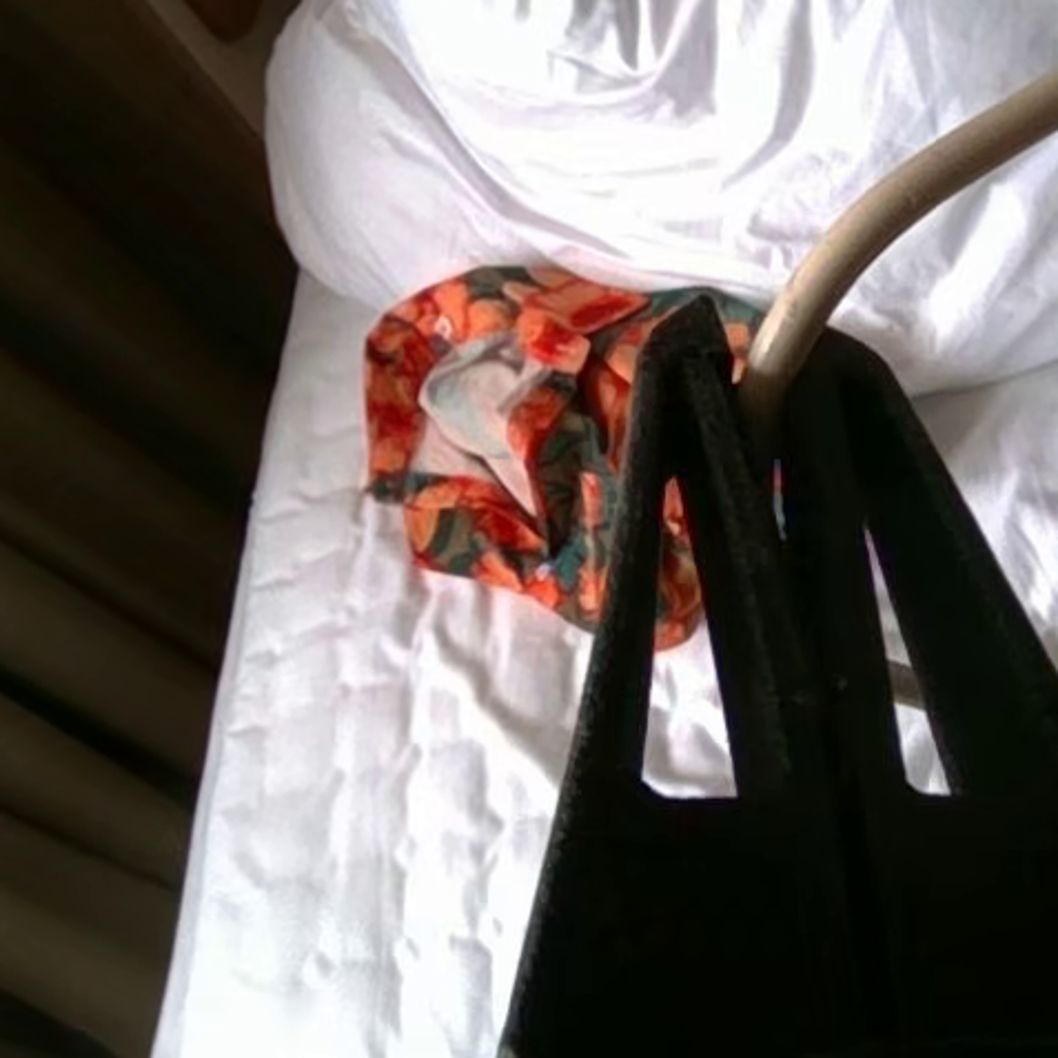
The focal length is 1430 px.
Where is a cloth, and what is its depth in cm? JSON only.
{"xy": [500, 353], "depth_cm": 101.7}
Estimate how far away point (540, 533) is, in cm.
99.3
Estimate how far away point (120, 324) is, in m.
1.90
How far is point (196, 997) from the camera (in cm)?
94.2
